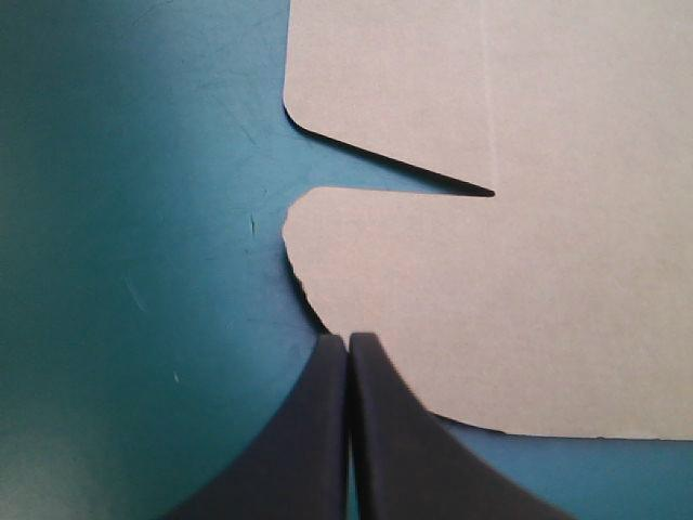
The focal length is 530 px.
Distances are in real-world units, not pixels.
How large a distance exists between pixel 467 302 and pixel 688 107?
0.532ft

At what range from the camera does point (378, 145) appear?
0.834ft

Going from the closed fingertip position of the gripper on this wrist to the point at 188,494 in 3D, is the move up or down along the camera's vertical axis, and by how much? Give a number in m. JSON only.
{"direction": "down", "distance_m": 0.064}

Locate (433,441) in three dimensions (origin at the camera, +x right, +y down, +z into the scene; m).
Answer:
(0.013, 0.029, 0.075)

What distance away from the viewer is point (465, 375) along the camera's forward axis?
0.725 ft

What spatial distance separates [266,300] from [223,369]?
0.032 meters

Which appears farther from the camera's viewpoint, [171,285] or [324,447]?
[171,285]

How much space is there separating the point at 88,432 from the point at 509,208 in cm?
19.8

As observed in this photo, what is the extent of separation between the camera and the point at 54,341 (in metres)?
0.211

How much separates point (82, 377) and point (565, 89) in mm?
258

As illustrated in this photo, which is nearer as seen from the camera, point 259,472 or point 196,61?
point 259,472

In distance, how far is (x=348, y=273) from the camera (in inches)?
9.11

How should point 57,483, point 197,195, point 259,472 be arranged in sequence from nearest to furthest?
1. point 259,472
2. point 57,483
3. point 197,195

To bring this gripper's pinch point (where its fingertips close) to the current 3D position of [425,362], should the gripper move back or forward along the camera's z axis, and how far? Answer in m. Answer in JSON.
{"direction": "forward", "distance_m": 0.101}

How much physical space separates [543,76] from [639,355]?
5.61 inches

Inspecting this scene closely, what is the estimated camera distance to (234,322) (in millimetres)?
220

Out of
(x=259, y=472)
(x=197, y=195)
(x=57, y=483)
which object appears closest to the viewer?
(x=259, y=472)

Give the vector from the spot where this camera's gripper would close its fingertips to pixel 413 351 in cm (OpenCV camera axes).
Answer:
(2.8, 1.8, 10.2)

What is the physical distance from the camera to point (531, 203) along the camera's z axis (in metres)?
0.251

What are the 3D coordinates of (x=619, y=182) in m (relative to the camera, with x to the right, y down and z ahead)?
(0.133, -0.024, 0.259)

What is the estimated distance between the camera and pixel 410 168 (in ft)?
0.826

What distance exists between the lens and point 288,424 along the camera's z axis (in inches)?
3.19

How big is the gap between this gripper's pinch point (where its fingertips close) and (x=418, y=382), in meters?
0.107

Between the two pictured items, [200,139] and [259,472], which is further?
[200,139]

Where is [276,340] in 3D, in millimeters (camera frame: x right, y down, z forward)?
(-27, 44, 219)

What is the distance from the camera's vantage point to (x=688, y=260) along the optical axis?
0.248 meters

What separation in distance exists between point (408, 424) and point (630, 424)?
0.184 metres
